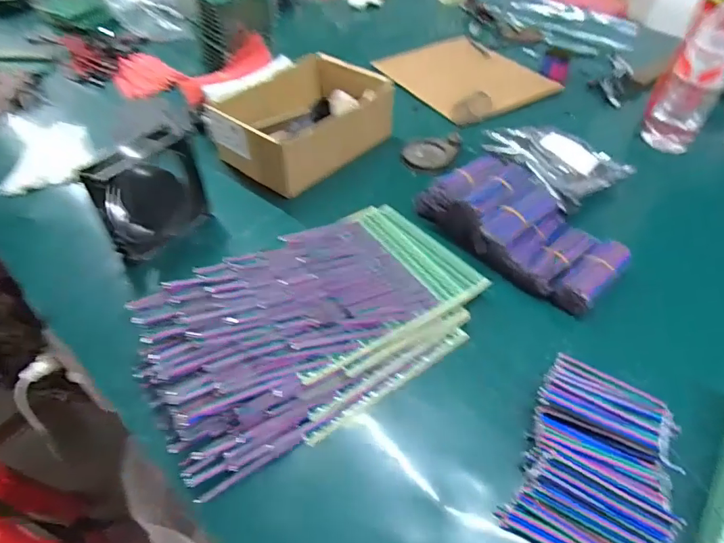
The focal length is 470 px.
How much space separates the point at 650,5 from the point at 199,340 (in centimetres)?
213.1

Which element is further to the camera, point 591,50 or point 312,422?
point 591,50

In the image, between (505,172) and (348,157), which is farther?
(348,157)

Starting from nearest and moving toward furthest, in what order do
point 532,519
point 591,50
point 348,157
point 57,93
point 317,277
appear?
point 532,519
point 317,277
point 348,157
point 57,93
point 591,50

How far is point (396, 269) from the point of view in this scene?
0.500m

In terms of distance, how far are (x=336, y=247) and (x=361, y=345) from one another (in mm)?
124

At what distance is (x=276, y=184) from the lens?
2.047 ft

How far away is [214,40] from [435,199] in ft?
1.581

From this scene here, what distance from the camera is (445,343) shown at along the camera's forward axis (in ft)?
1.574

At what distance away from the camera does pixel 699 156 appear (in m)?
0.721

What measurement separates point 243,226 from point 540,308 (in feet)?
1.215

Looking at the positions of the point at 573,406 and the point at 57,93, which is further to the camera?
the point at 57,93

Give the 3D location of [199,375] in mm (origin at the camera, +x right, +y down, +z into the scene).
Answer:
(-136, 87, 395)

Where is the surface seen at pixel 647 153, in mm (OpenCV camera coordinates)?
(461, -191, 760)

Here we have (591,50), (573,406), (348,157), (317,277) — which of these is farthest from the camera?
(591,50)

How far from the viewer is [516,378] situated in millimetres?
452

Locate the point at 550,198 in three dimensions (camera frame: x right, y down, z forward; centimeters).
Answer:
(21.9, -8.5, 54.6)

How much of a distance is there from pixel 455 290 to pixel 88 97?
0.736 metres

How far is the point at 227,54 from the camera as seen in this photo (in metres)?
0.766

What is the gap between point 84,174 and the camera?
480mm

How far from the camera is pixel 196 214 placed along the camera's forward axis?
57.5cm

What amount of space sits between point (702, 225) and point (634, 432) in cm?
45.8

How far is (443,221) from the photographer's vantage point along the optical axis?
0.583 m
